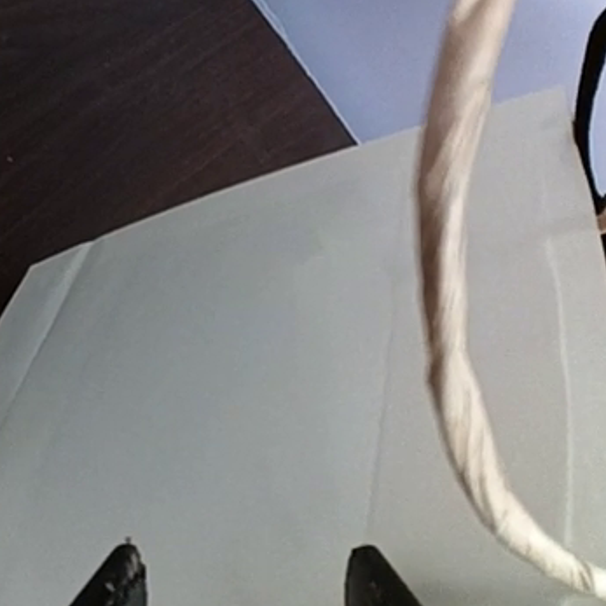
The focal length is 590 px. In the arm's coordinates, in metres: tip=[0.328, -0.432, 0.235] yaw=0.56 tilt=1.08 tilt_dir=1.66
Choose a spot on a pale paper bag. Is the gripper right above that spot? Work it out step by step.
Pale paper bag: pixel (196, 386)
Where the gripper would land: (54, 553)
Error right in the image ≈ 0.028 m
Error up in the image ≈ 0.052 m
Image right, in the arm's axes = (cos(yaw), sin(yaw)) = (cos(0.56), sin(0.56)) = (0.847, 0.531)
Image up, in the arm's axes = (-sin(yaw), cos(yaw)) = (-0.531, 0.847)
Move = error right * image right + error up * image up = 0.028 * (0.847, 0.531) + 0.052 * (-0.531, 0.847) = (-0.004, 0.059) m
New position = tip + move = (0.328, -0.432) + (-0.004, 0.059) = (0.324, -0.373) m
Distance to move = sqrt((-0.004)^2 + 0.059^2) = 0.059 m
Lined up (within 0.02 m)? 0.059 >= 0.02, so no
